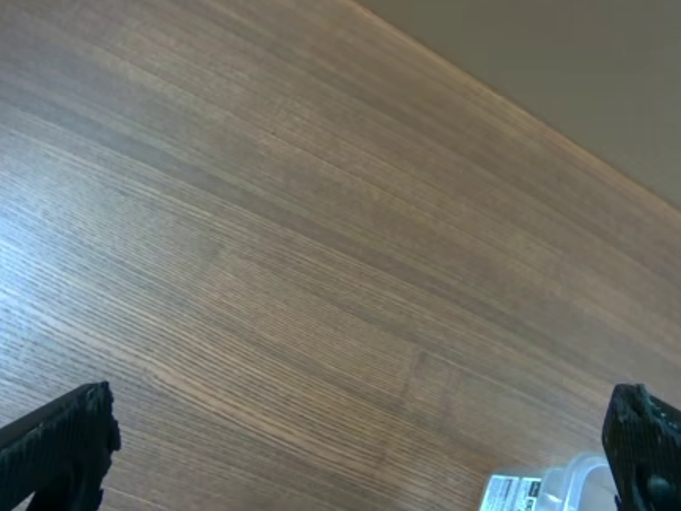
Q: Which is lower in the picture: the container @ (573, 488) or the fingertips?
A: the container @ (573, 488)
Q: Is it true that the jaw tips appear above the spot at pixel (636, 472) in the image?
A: yes
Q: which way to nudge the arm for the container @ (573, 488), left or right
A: right
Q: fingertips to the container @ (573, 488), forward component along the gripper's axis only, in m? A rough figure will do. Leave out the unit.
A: 0.12
